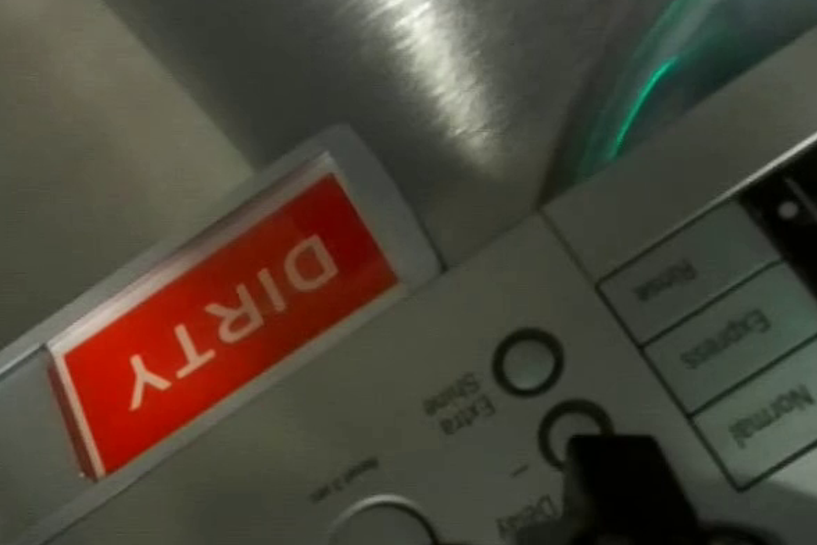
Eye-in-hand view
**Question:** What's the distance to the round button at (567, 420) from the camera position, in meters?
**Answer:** about 0.180 m

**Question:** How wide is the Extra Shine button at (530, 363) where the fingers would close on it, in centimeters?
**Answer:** about 1.3 cm

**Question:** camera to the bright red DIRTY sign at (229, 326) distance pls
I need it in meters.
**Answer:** about 0.220 m

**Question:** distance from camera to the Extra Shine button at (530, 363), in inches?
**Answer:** about 7.3 in

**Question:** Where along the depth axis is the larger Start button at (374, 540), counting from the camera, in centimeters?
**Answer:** about 18.5 cm

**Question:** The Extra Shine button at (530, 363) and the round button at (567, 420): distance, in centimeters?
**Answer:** about 1.3 cm

